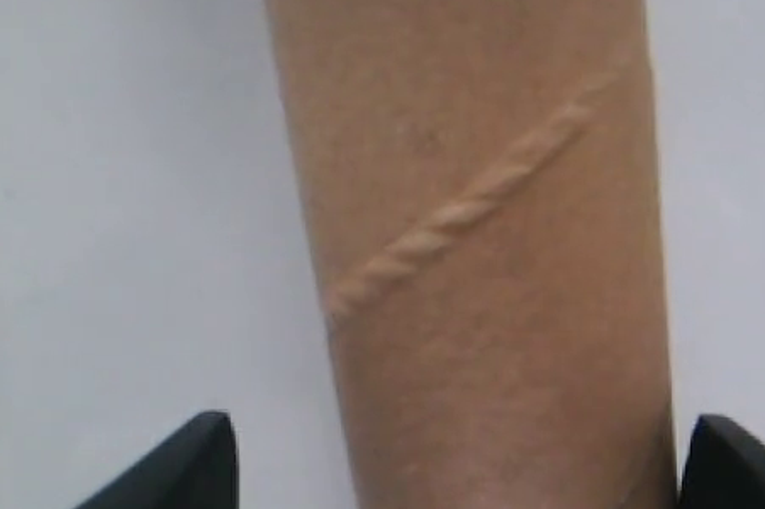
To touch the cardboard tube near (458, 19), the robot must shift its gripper 0.001 m to the left, 0.064 m up and 0.005 m back.
